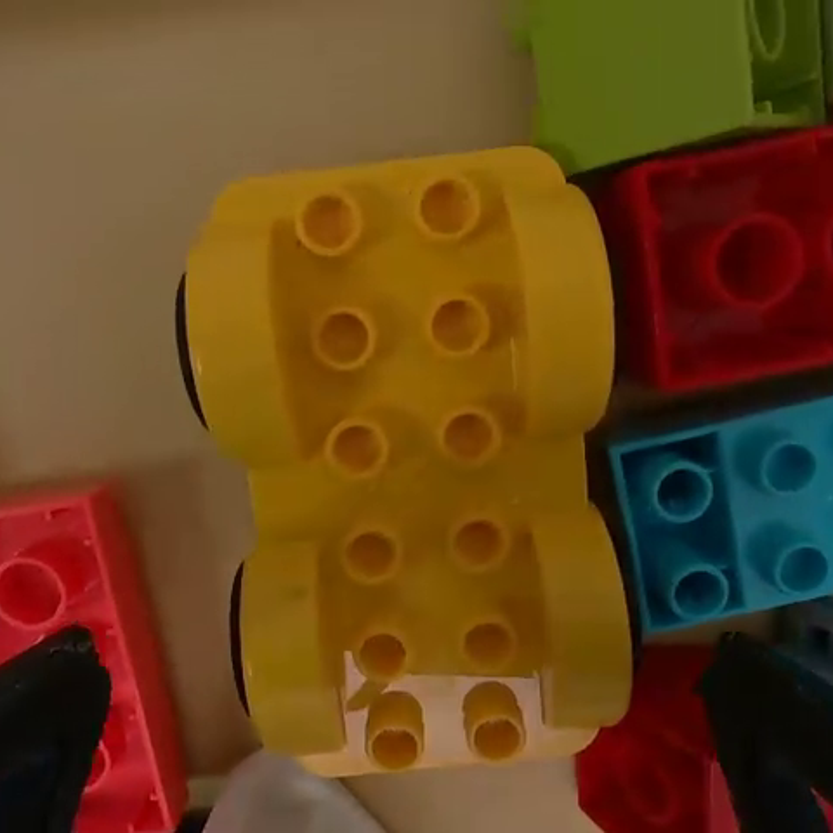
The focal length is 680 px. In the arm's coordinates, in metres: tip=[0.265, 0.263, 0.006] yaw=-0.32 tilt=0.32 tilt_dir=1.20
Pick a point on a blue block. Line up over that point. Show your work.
Blue block: at (790, 504)
Where the gripper would land: (400, 645)
Offset right in the picture ≈ 0.061 m
Offset up in the picture ≈ 0.020 m
Picture right, in the arm's axes = (cos(yaw), sin(yaw)) = (cos(-0.32), sin(-0.32)) = (0.949, -0.315)
Picture up, in the arm's axes = (-sin(yaw), cos(yaw)) = (0.315, 0.949)
Move = offset right * picture right + offset up * picture up = 0.061 * (0.949, -0.315) + 0.020 * (0.315, 0.949) = (0.064, 0.000) m
Target = tip + move = (0.265, 0.263) + (0.064, 0.000) = (0.329, 0.263) m
Length of the move = sqrt(0.064^2 + 0.000^2) = 0.064 m
Lined up before the move (within 0.02 m)? 0.064 >= 0.02, so no
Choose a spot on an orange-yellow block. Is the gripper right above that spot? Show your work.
Orange-yellow block: at (401, 325)
Where the gripper would land: (400, 645)
Offset right in the picture ≈ 0.000 m
Offset up in the picture ≈ 0.047 m
Picture right, in the arm's axes = (cos(yaw), sin(yaw)) = (cos(-0.32), sin(-0.32)) = (0.949, -0.315)
Picture up, in the arm's axes = (-sin(yaw), cos(yaw)) = (0.315, 0.949)
Move = offset right * picture right + offset up * picture up = 0.000 * (0.949, -0.315) + 0.047 * (0.315, 0.949) = (0.015, 0.045) m
Target = tip + move = (0.265, 0.263) + (0.015, 0.045) = (0.280, 0.308) m
Length of the move = sqrt(0.015^2 + 0.045^2) = 0.047 m
Lined up (within 0.02 m)? 0.047 >= 0.02, so no
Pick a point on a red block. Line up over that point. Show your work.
Red block: at (771, 255)
Where the gripper would land: (400, 645)
Offset right in the picture ≈ 0.054 m
Offset up in the picture ≈ 0.058 m
Picture right, in the arm's axes = (cos(yaw), sin(yaw)) = (cos(-0.32), sin(-0.32)) = (0.949, -0.315)
Picture up, in the arm's axes = (-sin(yaw), cos(yaw)) = (0.315, 0.949)
Move = offset right * picture right + offset up * picture up = 0.054 * (0.949, -0.315) + 0.058 * (0.315, 0.949) = (0.070, 0.038) m
Target = tip + move = (0.265, 0.263) + (0.070, 0.038) = (0.335, 0.301) m
Length of the move = sqrt(0.070^2 + 0.038^2) = 0.080 m
Lined up before the move (within 0.02 m)? 0.080 >= 0.02, so no
